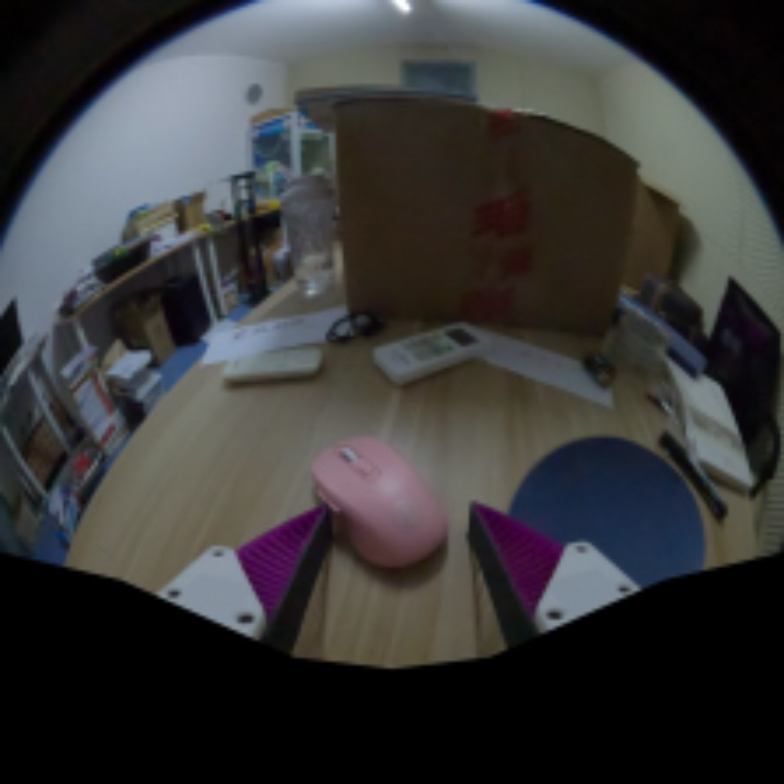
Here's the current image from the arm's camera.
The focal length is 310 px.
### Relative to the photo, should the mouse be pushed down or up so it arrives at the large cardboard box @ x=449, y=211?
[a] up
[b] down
a

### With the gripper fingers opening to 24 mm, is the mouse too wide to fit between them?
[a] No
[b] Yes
b

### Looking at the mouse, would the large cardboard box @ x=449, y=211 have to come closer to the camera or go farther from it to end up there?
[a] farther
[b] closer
b

